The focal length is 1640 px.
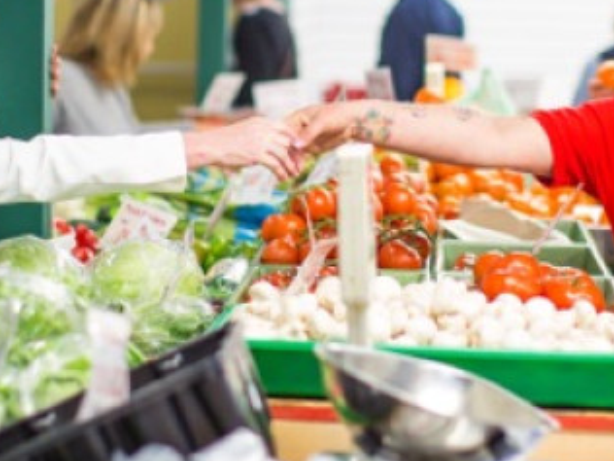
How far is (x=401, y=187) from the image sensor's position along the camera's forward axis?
4804 millimetres

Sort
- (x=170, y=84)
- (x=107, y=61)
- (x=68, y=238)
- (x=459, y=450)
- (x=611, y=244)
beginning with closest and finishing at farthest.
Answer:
(x=459, y=450)
(x=68, y=238)
(x=611, y=244)
(x=107, y=61)
(x=170, y=84)

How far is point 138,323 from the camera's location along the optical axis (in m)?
3.32

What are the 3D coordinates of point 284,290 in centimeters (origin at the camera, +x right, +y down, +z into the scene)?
(-5, 14, 379)

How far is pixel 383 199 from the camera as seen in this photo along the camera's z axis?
478cm

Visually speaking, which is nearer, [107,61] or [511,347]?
[511,347]

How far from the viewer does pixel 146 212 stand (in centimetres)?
392

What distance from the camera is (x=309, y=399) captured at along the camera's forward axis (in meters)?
3.22

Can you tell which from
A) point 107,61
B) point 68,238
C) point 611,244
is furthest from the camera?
point 107,61

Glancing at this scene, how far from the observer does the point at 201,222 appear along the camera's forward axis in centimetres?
522

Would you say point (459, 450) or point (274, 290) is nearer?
point (459, 450)

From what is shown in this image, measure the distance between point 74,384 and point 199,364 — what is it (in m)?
0.38

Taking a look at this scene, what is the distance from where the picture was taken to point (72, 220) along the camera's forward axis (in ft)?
19.5

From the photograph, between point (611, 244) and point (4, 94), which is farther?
point (611, 244)

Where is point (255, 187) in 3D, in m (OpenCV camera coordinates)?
(-0.14, -0.12, 4.56)

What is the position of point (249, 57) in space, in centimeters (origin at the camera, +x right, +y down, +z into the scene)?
(-35, -105, 990)

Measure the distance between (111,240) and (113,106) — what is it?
3.62 meters

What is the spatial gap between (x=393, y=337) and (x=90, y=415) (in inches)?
44.7

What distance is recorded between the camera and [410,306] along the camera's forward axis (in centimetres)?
342

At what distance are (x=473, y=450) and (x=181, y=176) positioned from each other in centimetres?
121

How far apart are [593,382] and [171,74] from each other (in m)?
11.1

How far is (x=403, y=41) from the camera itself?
961cm

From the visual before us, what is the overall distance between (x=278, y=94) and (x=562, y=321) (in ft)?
14.2
